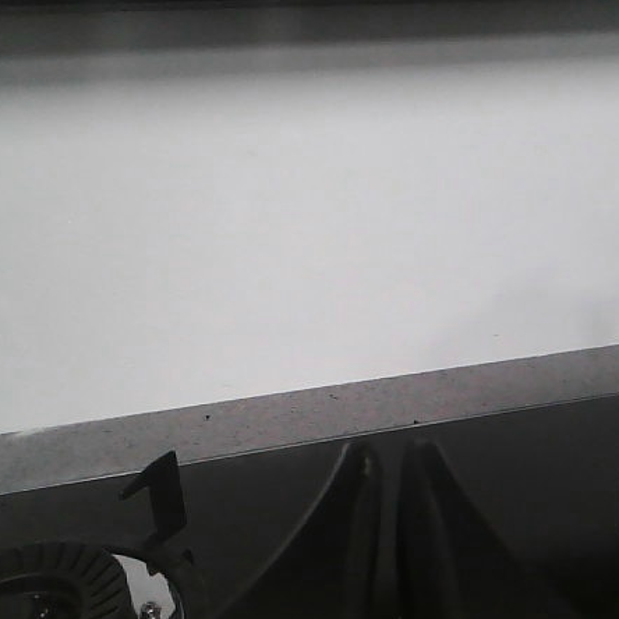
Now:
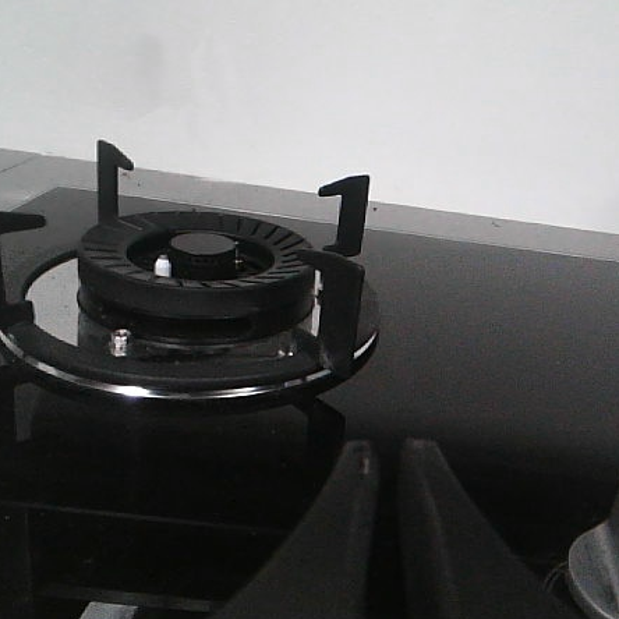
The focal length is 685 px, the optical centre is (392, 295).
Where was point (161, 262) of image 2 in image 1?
out of view
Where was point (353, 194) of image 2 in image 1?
[161, 477]
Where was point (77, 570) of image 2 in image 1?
out of view
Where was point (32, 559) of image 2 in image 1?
out of view
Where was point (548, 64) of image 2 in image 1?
[342, 239]
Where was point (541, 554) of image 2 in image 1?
out of view
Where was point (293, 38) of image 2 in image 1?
[77, 276]
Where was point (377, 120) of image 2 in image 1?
[188, 329]
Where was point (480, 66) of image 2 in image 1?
[277, 256]
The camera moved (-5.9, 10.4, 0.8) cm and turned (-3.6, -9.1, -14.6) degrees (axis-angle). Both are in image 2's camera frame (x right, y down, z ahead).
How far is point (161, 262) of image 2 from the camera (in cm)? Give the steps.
In image 1: out of view, so can't triangulate
Estimated depth ≈ 31.3 cm
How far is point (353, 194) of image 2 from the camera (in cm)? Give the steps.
In image 1: (161, 477)
Lens distortion: small
Without the rotation = (161, 477) rotated by (3.6, 9.1, 14.6) degrees = (247, 378)
Parallax in y = 378 - 194 = 184 px
Pixels from centre = 378 - 295 = 83 px
Depth = (focal length × move down - pixels from centre × move ahead) / parallax = (685 × 10.4 - 83 × 0.8) / 184 = (7124 - 66.4) / 184 = 7057.6 / 184 = 38.4 cm
